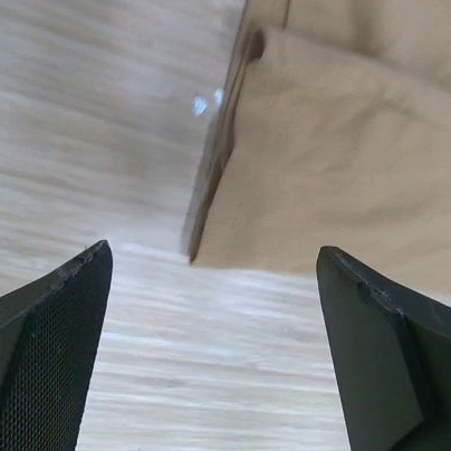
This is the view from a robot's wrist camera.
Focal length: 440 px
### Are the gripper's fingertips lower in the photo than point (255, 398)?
no

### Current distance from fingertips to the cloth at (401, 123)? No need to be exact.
~14 cm

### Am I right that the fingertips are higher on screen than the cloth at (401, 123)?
no

